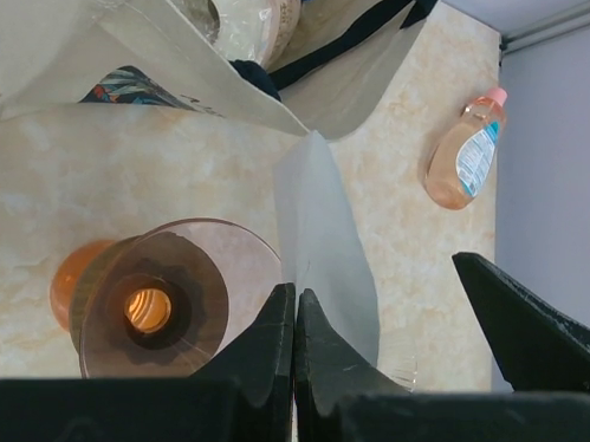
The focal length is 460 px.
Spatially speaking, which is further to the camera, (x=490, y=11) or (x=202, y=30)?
(x=490, y=11)

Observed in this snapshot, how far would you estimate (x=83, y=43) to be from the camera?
0.233 m

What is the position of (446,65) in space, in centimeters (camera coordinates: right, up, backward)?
(22.1, 22.6, -68.3)

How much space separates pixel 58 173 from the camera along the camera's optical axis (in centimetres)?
38.5

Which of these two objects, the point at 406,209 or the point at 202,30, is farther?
the point at 406,209

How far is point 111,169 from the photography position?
410 mm

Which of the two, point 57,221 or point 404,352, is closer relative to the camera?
point 57,221

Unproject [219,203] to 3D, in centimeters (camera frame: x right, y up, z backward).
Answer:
(-7.6, 1.7, -46.8)

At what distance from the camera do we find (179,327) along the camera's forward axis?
297 millimetres

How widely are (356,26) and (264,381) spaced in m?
0.329

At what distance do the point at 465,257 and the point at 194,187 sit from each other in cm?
31.2

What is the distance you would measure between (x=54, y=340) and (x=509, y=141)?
74.9 cm

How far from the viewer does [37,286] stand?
0.372 metres

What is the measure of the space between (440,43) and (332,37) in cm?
35.8

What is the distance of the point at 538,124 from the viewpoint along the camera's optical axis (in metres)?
0.765

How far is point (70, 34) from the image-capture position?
0.221 meters

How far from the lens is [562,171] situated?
2.381 feet
